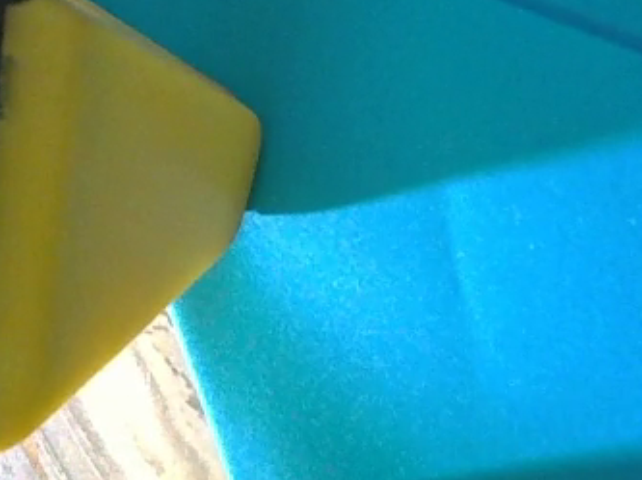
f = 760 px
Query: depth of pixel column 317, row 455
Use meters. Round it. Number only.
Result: 0.08
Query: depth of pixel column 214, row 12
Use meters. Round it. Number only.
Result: 0.08
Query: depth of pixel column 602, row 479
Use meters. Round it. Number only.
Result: 0.07
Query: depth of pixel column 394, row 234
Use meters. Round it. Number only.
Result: 0.08
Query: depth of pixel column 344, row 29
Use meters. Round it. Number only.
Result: 0.07
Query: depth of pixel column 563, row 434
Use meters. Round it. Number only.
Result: 0.07
